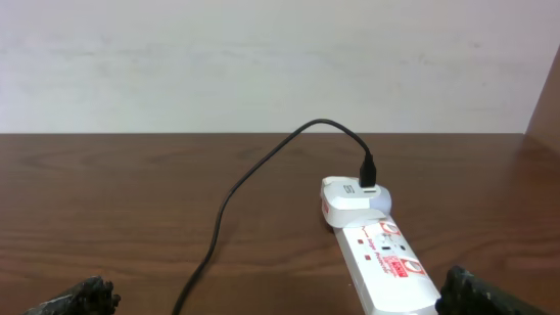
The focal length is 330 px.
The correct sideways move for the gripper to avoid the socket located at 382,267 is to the left.
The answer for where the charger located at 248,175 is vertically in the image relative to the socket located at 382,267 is up.
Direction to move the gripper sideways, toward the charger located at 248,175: left.
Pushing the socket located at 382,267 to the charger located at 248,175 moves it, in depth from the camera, farther
